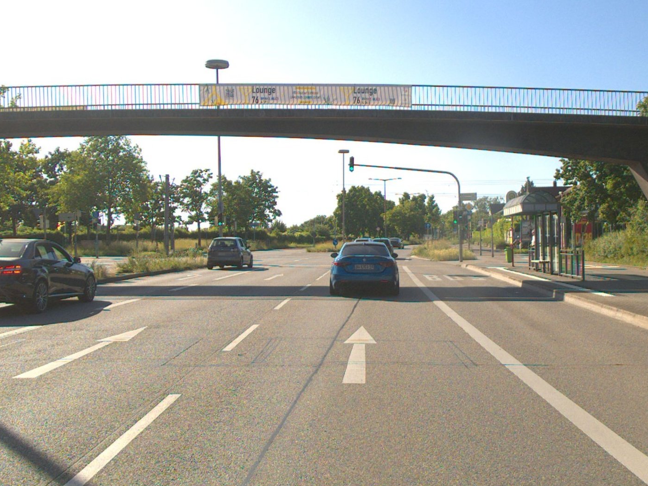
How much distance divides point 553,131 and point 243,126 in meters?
12.1

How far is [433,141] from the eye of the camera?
1174 inches

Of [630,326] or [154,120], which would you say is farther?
[154,120]

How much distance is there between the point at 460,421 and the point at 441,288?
51.2ft

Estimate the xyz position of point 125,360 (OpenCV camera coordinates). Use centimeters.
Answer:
(-259, 147, 998)

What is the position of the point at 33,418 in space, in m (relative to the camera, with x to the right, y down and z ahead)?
(-2.60, 1.51, 6.89)

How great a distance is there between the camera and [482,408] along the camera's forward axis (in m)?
6.93

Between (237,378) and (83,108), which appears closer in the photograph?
(237,378)

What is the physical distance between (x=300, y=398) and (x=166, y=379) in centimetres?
188

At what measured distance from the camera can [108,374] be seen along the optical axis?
29.4 ft

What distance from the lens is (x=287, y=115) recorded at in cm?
2812

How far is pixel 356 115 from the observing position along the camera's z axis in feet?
91.6

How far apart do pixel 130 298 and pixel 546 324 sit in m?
11.3

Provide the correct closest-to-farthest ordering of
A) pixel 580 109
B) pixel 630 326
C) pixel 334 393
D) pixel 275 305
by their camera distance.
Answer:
pixel 334 393
pixel 630 326
pixel 275 305
pixel 580 109

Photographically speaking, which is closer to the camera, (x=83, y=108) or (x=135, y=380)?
(x=135, y=380)

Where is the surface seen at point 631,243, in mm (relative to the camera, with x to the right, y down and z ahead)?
(14385, 29, 34274)

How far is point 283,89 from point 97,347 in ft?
60.4

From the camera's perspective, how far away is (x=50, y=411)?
281 inches

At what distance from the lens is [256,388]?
812cm

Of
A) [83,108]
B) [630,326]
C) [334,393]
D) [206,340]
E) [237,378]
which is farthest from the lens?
[83,108]

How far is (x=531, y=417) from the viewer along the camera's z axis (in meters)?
6.58

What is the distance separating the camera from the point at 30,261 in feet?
52.3

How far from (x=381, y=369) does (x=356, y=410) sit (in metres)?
2.07
